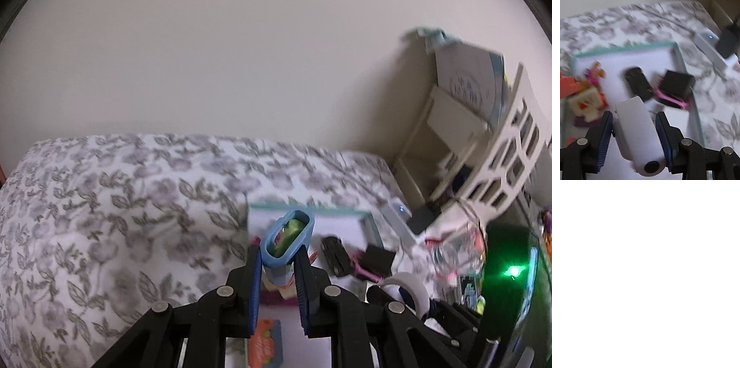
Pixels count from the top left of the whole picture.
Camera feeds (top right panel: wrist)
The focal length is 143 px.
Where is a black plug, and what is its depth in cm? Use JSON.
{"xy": [730, 38], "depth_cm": 21.4}
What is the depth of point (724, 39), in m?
0.23
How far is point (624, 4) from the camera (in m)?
0.44
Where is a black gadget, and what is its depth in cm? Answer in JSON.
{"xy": [638, 84], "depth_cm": 24.5}
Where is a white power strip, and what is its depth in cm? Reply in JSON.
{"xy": [711, 48], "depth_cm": 27.3}
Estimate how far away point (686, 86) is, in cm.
20.3
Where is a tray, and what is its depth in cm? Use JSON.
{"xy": [697, 118], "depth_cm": 20.6}
